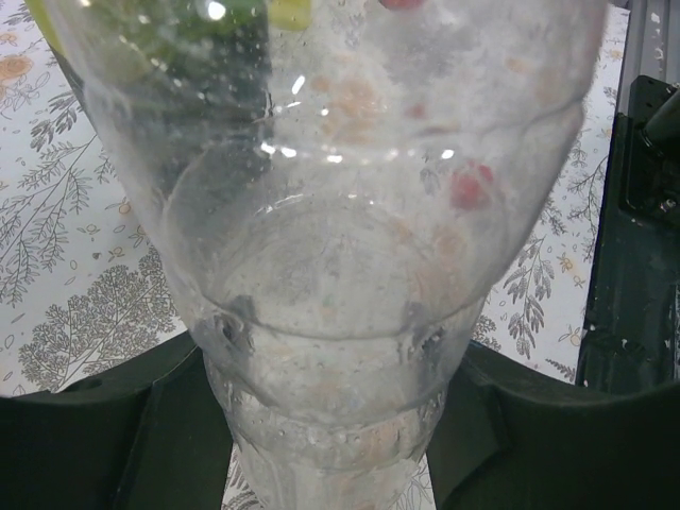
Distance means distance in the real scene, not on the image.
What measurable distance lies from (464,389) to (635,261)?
1.143 ft

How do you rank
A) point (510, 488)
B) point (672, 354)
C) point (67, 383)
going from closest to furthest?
point (510, 488), point (67, 383), point (672, 354)

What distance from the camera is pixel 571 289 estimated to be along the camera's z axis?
323mm

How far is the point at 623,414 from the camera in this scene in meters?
0.042

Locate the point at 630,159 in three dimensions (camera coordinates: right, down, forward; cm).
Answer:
(28.4, -9.4, 39.0)

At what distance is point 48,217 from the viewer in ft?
0.985

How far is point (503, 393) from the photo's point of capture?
7.0 cm

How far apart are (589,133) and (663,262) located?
144 millimetres

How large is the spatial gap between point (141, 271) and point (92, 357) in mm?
63

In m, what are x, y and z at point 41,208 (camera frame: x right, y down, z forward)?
(-0.213, -0.037, 0.303)

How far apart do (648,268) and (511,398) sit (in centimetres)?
36.5

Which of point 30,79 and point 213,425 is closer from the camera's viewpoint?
point 213,425

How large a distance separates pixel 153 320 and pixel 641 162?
44.7 cm

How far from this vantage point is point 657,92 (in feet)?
1.449

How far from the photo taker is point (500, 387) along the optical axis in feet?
0.240

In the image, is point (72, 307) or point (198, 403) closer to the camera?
point (198, 403)

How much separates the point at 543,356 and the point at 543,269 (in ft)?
0.237

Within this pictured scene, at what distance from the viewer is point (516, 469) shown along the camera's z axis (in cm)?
6.5

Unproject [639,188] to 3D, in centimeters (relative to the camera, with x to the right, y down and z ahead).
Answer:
(28.0, -6.4, 37.5)

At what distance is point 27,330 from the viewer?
26.2 cm

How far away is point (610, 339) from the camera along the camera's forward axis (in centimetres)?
30.9

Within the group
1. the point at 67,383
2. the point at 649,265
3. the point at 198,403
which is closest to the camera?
the point at 198,403
